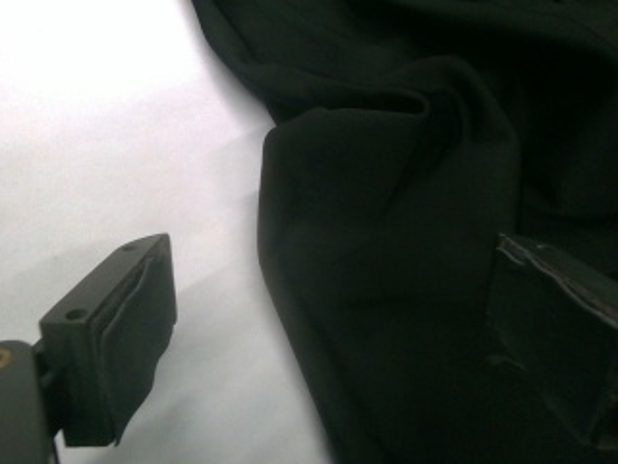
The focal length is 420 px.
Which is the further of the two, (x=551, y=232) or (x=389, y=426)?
(x=551, y=232)

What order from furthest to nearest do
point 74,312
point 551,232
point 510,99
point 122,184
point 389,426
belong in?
point 510,99 > point 551,232 > point 122,184 > point 389,426 > point 74,312

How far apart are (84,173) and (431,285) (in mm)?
108

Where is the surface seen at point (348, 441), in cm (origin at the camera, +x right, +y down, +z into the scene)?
(1.0, 5.2, 10.4)

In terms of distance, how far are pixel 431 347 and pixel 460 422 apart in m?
0.017

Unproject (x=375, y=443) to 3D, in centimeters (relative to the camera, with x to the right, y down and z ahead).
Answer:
(1.5, 4.7, 9.3)

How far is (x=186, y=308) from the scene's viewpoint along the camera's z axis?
0.115 metres

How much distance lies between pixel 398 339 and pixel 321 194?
4.4cm

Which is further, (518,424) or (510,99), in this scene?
(510,99)

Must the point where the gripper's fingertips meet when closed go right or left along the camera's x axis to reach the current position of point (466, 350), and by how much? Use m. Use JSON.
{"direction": "right", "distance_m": 0.034}

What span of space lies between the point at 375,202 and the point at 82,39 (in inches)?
4.81

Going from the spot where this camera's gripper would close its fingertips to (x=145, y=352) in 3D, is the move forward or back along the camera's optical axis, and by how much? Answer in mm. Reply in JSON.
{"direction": "back", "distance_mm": 34}

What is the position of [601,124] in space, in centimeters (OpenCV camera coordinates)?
(10.6, -3.9, 15.7)

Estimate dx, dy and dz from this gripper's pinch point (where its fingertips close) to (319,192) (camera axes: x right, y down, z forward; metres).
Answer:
(-0.001, -0.018, 0.007)

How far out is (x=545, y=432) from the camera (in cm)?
10.1

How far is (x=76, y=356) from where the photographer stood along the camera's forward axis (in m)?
0.060

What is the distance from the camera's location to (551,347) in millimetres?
77

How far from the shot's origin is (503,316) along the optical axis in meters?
0.090

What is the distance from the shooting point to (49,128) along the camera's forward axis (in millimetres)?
129

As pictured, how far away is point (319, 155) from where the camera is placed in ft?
0.388

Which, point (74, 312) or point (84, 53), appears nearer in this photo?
point (74, 312)

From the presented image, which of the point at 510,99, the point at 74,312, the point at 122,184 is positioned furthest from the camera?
the point at 510,99

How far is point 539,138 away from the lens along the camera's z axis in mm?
169

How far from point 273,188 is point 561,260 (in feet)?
0.227

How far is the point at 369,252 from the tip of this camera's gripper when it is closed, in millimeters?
12

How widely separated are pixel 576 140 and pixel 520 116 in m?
0.022

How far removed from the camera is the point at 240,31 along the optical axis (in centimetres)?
16.6
